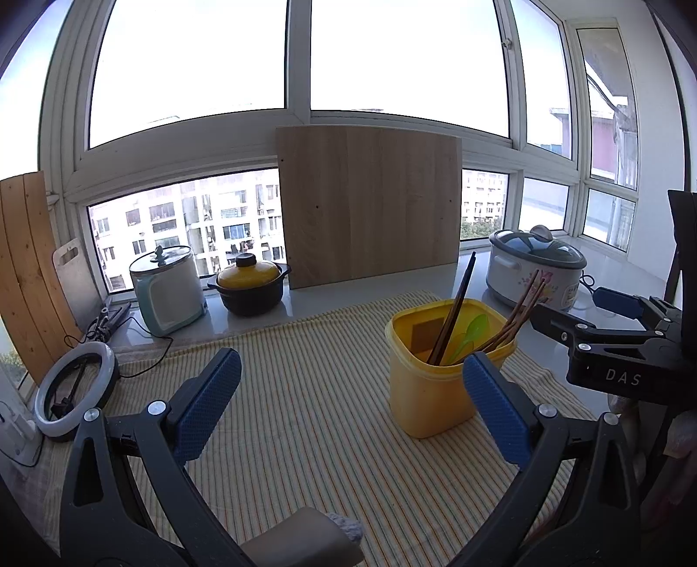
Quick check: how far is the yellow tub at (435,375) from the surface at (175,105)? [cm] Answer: 78.1
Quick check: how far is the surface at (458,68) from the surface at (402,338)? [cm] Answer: 102.7
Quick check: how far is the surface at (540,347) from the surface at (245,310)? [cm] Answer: 63.0
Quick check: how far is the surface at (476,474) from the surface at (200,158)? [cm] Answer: 78.4
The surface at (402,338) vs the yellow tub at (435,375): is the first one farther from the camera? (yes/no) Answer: yes
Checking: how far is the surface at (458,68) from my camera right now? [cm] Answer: 73.0
